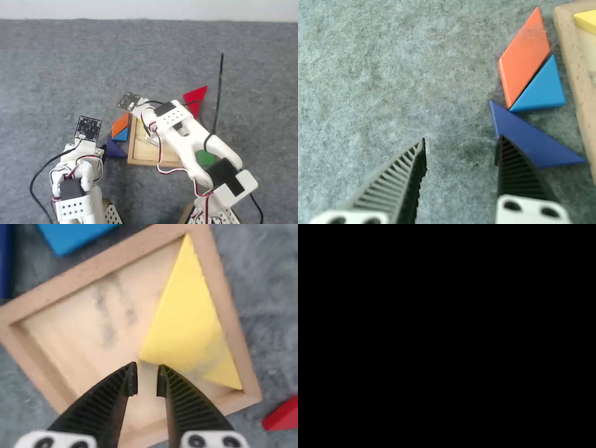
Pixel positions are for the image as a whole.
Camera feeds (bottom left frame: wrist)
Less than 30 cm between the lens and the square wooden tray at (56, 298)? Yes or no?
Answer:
yes
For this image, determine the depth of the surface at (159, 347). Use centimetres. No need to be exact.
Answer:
The camera is 13 cm from the surface at (159, 347).
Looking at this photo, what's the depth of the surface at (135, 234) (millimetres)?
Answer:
Roughly 109 mm.
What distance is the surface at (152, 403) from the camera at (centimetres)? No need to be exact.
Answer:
14 cm, roughly.
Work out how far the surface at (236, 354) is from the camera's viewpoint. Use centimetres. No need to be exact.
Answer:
13 cm or so.
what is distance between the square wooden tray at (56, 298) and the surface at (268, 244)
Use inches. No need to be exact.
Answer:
My estimate is 5 in.
